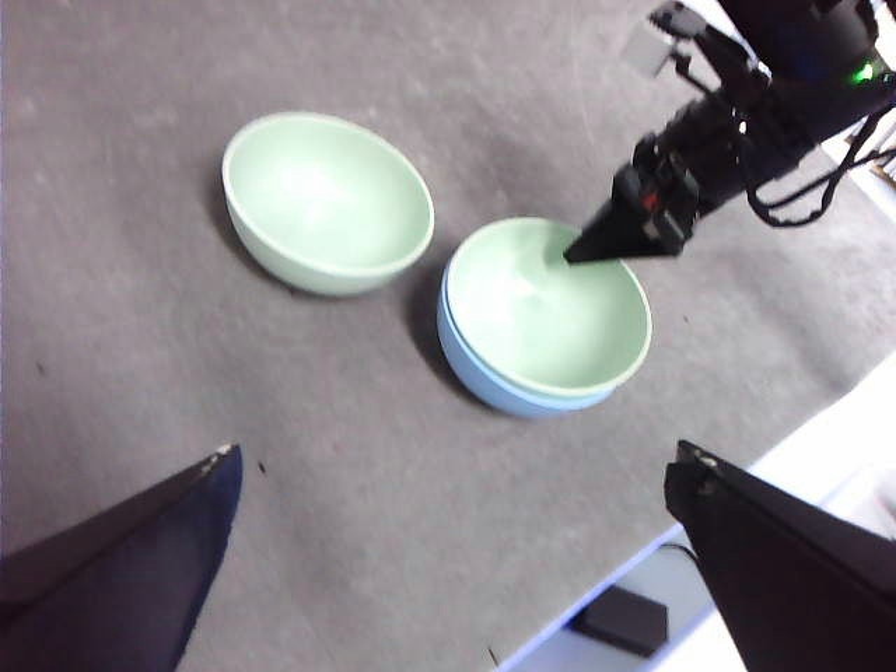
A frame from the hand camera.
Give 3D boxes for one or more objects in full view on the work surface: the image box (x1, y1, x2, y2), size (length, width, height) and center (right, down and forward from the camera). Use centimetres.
- blue bowl: [437, 269, 613, 419]; [12.5, 3.7, 5.6]; [2.4, 2.8, 41.2] cm

